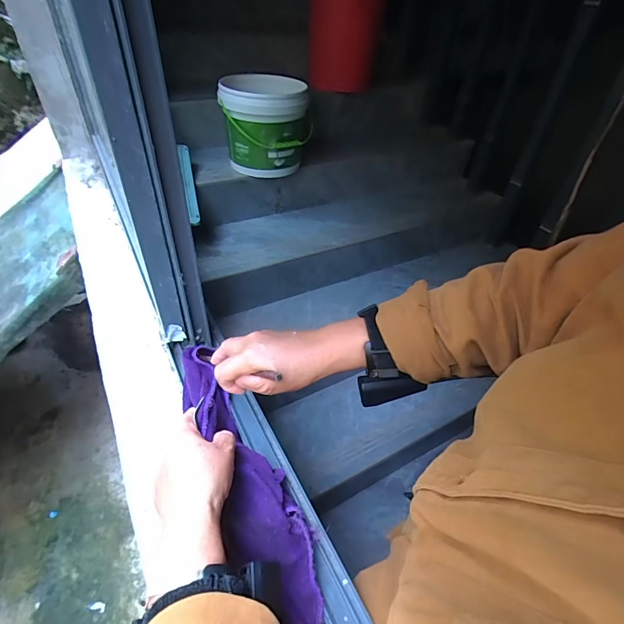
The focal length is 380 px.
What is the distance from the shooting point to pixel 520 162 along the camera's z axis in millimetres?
1555

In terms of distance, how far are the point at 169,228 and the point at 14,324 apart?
1.630m

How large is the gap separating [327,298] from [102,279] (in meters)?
0.760

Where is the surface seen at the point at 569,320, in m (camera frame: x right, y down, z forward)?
(0.187, 0.006, 0.277)

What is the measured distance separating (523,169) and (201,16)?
1336 millimetres

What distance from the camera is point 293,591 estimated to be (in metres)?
0.337

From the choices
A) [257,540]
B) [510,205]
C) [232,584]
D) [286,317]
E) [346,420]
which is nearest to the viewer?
[232,584]

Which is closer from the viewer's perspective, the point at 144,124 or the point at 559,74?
the point at 144,124

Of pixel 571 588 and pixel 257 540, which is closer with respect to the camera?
pixel 571 588

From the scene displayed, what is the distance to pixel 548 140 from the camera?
1.484 m

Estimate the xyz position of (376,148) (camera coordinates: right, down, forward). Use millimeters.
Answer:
(258, -654, 1523)

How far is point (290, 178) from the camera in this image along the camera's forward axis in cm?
135.4

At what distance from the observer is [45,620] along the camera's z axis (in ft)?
6.689

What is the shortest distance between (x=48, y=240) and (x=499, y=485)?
2163mm

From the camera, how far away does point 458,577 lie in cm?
18.5

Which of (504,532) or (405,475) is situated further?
(405,475)

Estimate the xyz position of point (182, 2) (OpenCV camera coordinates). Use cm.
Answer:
(-40.7, -97.5, 119.9)

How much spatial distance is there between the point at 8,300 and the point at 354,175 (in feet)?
5.403

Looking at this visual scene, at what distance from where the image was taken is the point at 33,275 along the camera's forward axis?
174.6 cm

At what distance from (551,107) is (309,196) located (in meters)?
0.940

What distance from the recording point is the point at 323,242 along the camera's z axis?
4.259 feet

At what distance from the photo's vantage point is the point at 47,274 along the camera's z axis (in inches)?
65.74

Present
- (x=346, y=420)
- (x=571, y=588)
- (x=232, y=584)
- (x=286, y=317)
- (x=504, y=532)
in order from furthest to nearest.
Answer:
(x=286, y=317), (x=346, y=420), (x=232, y=584), (x=504, y=532), (x=571, y=588)
